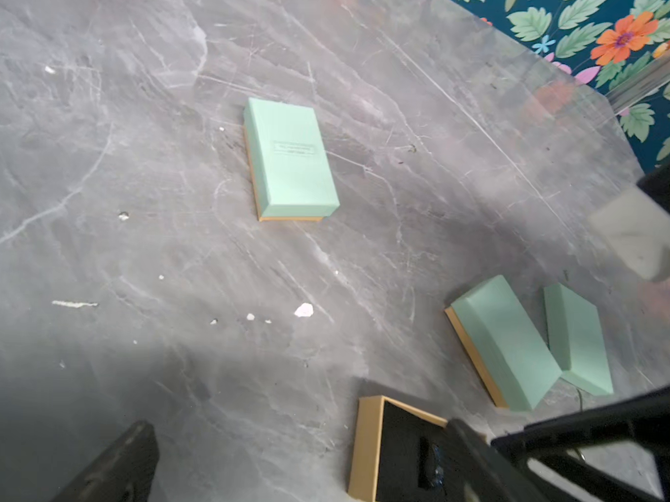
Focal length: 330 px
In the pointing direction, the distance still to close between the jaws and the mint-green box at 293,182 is 0.144 m.
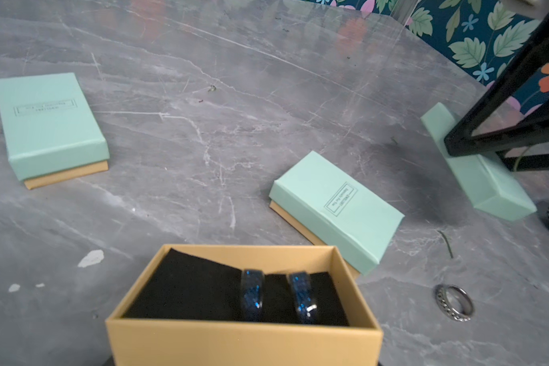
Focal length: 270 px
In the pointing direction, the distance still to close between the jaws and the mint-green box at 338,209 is 0.095 m.
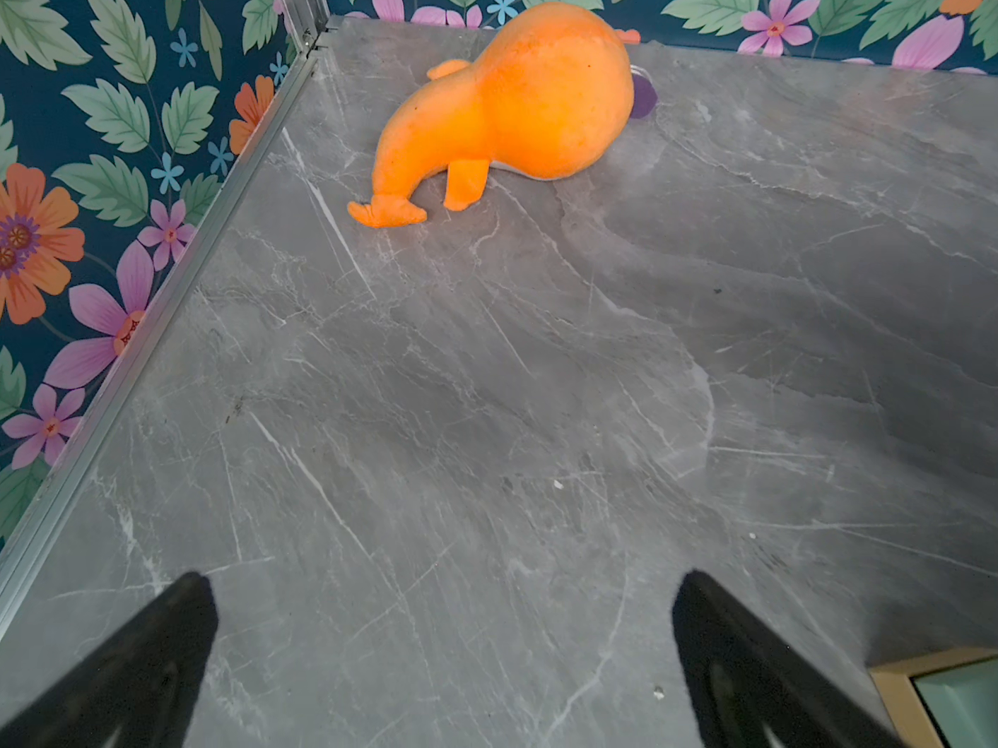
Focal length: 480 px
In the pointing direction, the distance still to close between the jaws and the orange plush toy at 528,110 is 0.291 m.
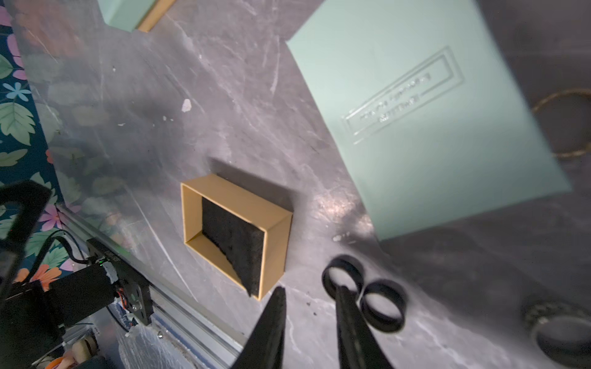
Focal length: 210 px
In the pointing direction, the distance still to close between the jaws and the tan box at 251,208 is 0.043 m.
